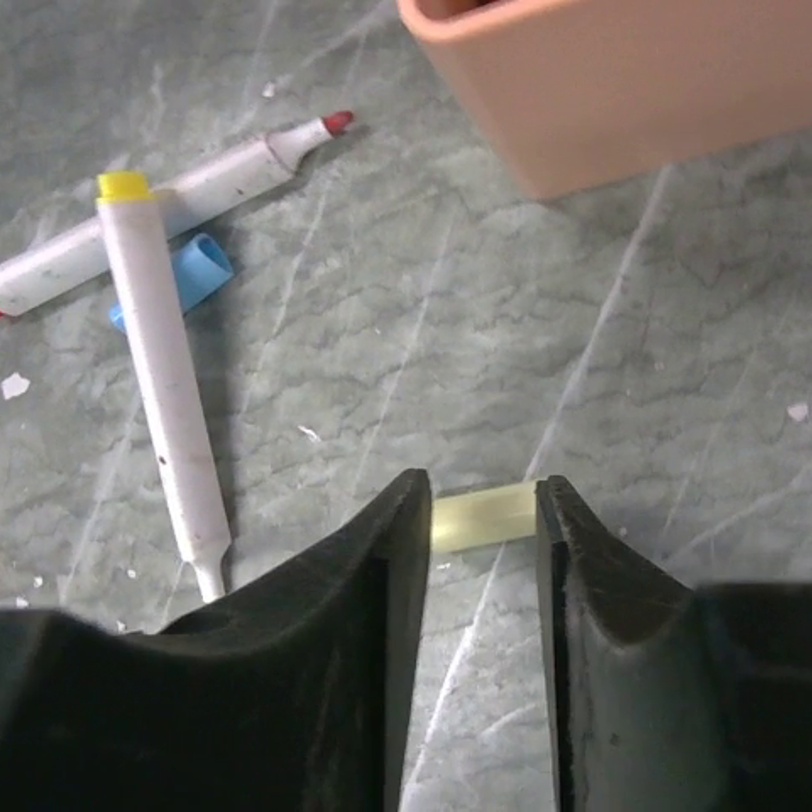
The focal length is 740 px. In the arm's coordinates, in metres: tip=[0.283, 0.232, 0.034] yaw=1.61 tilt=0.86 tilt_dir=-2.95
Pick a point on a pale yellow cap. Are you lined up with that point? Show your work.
Pale yellow cap: at (122, 185)
Spot straight below the gripper: (509, 478)
Error right in the image: about -0.082 m
Error up in the image: about 0.067 m
Image right, in the arm's axes = (cos(yaw), sin(yaw)) = (cos(1.61), sin(1.61)) = (-0.039, 0.999)
Image up, in the arm's axes = (-sin(yaw), cos(yaw)) = (-0.999, -0.039)
Move = error right * image right + error up * image up = -0.082 * (-0.039, 0.999) + 0.067 * (-0.999, -0.039) = (-0.064, -0.085) m
Goal = tip + move = (0.283, 0.232) + (-0.064, -0.085) = (0.219, 0.147) m
Length of the move = sqrt((-0.064)^2 + (-0.085)^2) = 0.106 m
Lined up (within 0.02 m)? 0.106 >= 0.02, so no
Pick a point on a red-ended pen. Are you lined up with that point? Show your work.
Red-ended pen: at (247, 170)
Spot straight below the gripper: (509, 478)
Error right in the image: about -0.061 m
Error up in the image: about 0.073 m
Image right, in the arm's axes = (cos(yaw), sin(yaw)) = (cos(1.61), sin(1.61)) = (-0.039, 0.999)
Image up, in the arm's axes = (-sin(yaw), cos(yaw)) = (-0.999, -0.039)
Move = error right * image right + error up * image up = -0.061 * (-0.039, 0.999) + 0.073 * (-0.999, -0.039) = (-0.071, -0.064) m
Goal = tip + move = (0.283, 0.232) + (-0.071, -0.064) = (0.212, 0.168) m
Length of the move = sqrt((-0.071)^2 + (-0.064)^2) = 0.096 m
Lined up (within 0.02 m)? 0.096 >= 0.02, so no
